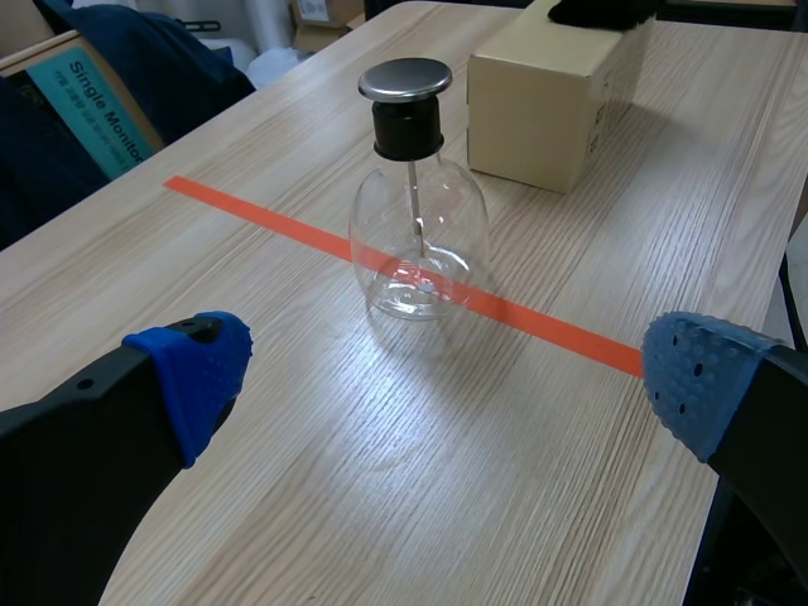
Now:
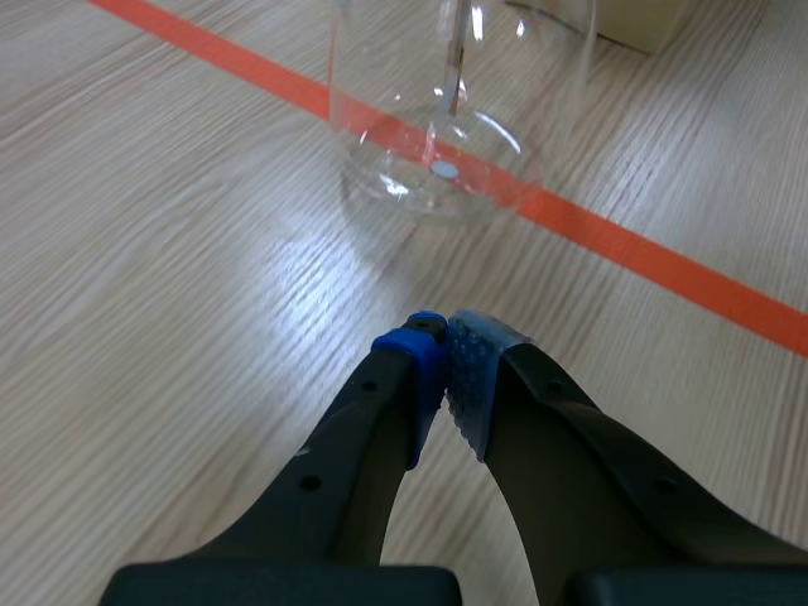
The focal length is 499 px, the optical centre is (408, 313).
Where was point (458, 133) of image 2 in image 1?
[435, 263]
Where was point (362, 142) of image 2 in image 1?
[376, 275]
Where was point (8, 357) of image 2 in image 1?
hidden
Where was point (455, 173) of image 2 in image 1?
[432, 288]
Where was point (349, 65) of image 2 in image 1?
[368, 227]
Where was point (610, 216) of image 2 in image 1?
[526, 305]
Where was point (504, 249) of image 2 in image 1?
[459, 331]
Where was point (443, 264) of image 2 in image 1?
[423, 343]
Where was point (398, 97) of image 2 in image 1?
[398, 245]
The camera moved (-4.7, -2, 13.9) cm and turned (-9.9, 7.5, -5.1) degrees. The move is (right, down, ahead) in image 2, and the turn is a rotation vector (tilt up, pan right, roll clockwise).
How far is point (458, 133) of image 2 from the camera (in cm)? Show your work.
In image 1: (435, 263)
Lens distortion: small
Without the rotation = (435, 263) rotated by (9.9, -7.5, 5.1) degrees = (378, 173)
Disparity in x = 378 - 458 = -80 px
Pixels from centre = 378 - 408 = -30 px
Depth = (focal length * move right - pixels from centre * move ahead) / disparity = (499 * (-4.7) - (-30) * 13.9) / (-80) = (-2345.3 - (-417)) / (-80) = -1928.3 / (-80) = 24.1 cm
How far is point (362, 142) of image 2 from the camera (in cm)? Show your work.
In image 1: (376, 275)
Lens distortion: small
Without the rotation = (376, 275) rotated by (9.9, -7.5, 5.1) degrees = (315, 179)
Disparity in x = 315 - 362 = -47 px
Pixels from centre = 315 - 408 = -93 px
Depth = (focal length * move right - pixels from centre * move ahead) / disparity = (499 * (-4.7) - (-93) * 13.9) / (-47) = (-2345.3 - (-1292.7)) / (-47) = -1052.6 / (-47) = 22.4 cm
